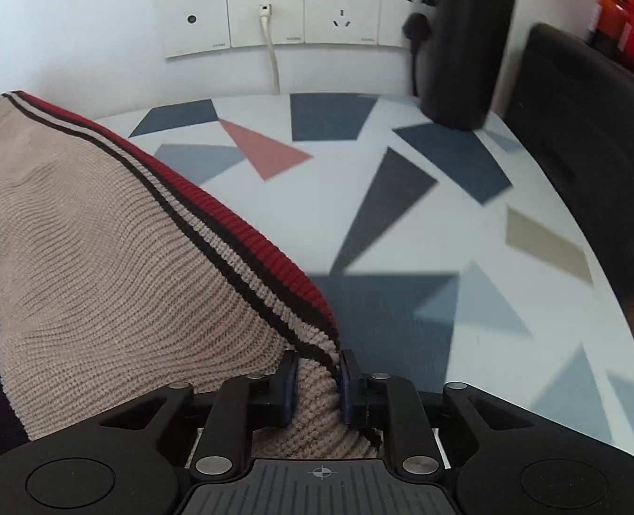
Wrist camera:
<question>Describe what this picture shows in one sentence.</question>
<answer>A black gripper holds a beige knitted textile with a striped edge over a white surface patterned with colored geometric shapes, with wall outlets and a dark cylindrical object behind it.</answer>
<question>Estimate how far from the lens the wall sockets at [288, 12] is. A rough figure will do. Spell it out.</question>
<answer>three hundred thirty millimetres</answer>
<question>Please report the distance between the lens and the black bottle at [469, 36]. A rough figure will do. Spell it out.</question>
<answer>two hundred seventy-six millimetres</answer>
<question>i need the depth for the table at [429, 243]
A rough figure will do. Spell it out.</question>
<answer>two hundred thirty-nine millimetres</answer>
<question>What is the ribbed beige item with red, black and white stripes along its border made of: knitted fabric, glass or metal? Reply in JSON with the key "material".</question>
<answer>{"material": "knitted fabric"}</answer>
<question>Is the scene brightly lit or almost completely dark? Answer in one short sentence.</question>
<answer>The scene is brightly lit.</answer>
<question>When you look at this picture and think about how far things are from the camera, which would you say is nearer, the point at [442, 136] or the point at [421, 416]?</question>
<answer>the point at [421, 416]</answer>
